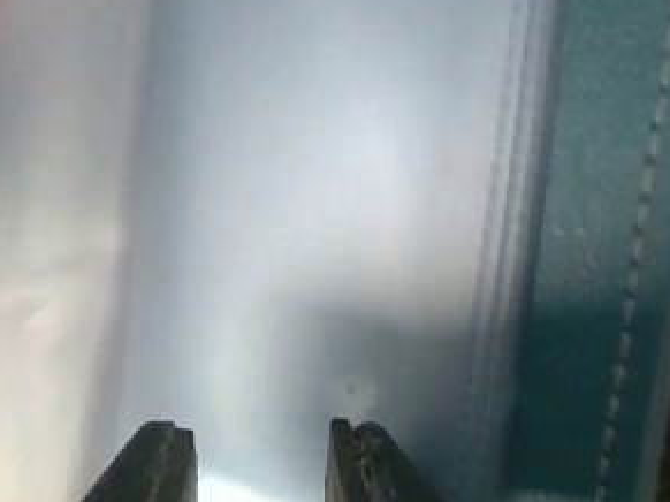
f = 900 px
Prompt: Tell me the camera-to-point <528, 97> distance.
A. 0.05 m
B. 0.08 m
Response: B.

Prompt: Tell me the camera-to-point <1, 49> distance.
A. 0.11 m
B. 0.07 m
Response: A.

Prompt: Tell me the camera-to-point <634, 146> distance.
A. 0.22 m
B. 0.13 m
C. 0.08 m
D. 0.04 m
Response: C.

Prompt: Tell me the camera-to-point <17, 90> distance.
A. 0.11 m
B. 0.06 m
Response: A.

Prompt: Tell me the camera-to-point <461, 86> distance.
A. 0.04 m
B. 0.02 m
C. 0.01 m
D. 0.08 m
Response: D.

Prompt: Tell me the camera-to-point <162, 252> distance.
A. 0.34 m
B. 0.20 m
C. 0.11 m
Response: C.

